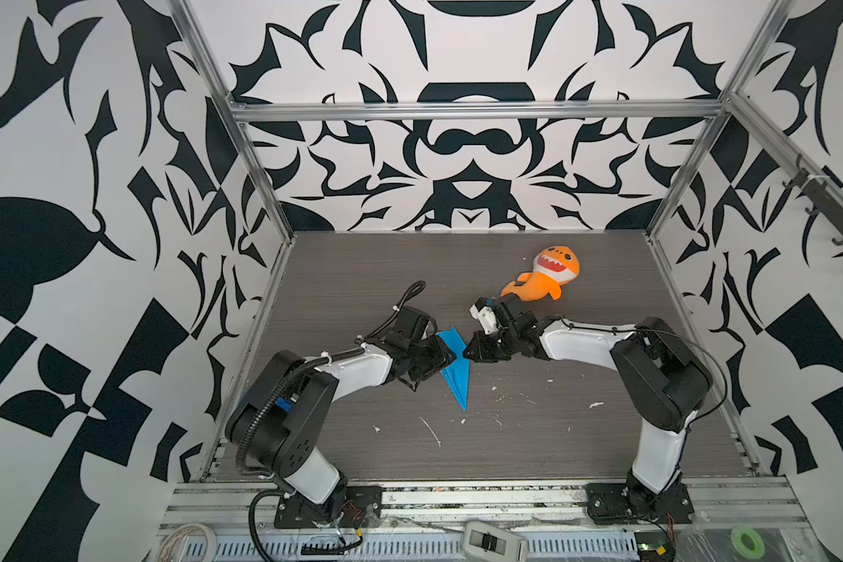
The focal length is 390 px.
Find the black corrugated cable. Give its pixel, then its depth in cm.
(259, 548), 68.8 cm
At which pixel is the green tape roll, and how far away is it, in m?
(737, 532), 0.726 m
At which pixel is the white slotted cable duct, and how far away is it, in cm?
(262, 548), 69.1 cm
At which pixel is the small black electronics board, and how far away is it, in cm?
(656, 552), 71.7 cm
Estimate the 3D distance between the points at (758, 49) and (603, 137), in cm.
35.0
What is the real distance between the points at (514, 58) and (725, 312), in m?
0.801
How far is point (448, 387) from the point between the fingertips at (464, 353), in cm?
8.7
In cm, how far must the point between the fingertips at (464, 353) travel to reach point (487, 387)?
9.5
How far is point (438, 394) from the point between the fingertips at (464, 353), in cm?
11.3
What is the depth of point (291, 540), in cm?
72.0
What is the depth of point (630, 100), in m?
0.962
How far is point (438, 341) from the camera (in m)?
0.840
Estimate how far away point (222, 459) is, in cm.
82.8
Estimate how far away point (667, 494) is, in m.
0.638
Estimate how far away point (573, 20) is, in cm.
82.0
